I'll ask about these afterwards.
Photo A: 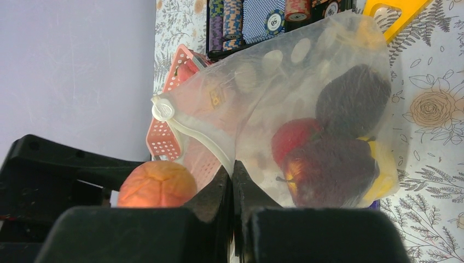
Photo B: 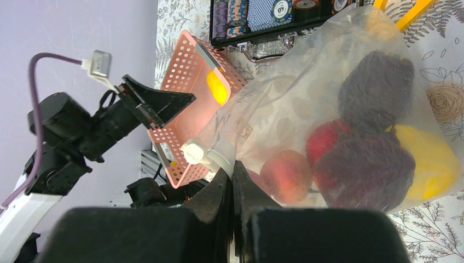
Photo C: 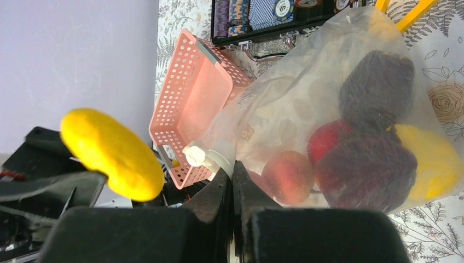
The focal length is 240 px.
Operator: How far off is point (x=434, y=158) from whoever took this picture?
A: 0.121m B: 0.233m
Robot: B
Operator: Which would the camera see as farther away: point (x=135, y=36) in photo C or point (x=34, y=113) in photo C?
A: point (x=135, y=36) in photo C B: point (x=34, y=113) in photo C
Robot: A
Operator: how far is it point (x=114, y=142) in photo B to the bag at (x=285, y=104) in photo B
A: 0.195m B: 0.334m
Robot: B
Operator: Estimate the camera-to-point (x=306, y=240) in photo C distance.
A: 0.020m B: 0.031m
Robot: B
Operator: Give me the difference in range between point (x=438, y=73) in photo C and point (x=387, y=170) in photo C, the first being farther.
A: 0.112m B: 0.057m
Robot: B
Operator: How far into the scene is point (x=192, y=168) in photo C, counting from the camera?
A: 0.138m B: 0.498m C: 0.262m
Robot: B
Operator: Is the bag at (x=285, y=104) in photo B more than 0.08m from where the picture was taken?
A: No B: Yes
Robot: B
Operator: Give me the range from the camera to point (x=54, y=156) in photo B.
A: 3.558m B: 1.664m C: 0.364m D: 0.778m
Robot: C
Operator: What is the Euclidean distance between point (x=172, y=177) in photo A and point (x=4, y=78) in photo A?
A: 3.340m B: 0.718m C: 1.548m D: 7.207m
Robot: B
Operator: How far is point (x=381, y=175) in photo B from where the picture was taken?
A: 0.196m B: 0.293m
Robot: A
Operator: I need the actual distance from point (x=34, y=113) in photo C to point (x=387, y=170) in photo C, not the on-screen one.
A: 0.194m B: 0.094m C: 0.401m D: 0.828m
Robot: D
